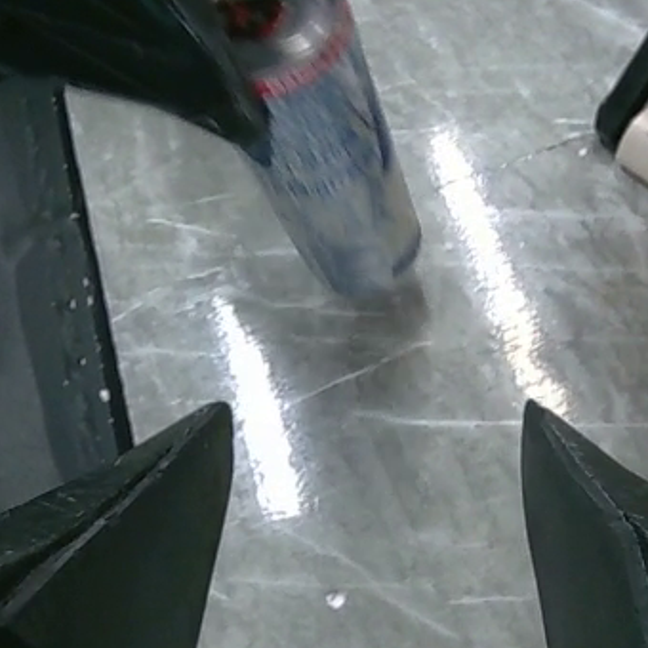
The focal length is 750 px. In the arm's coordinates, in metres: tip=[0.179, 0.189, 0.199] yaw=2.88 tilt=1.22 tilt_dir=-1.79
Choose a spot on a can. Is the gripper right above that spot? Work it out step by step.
Can: pixel (328, 170)
Where the gripper would land: (444, 519)
Offset right in the picture ≈ -0.030 m
Offset up in the picture ≈ 0.103 m
Picture right, in the arm's axes = (cos(yaw), sin(yaw)) = (cos(2.88), sin(2.88)) = (-0.966, 0.259)
Picture up, in the arm's axes = (-sin(yaw), cos(yaw)) = (-0.259, -0.966)
Move = offset right × picture right + offset up × picture up = -0.030 × (-0.966, 0.259) + 0.103 × (-0.259, -0.966) = (0.002, -0.107) m
New position = tip + move = (0.179, 0.189) + (0.002, -0.107) = (0.181, 0.082) m
Distance to move = √(0.002² + (-0.107)²) = 0.107 m
Lined up (within 0.02 m)? 0.107 ≥ 0.02, so no
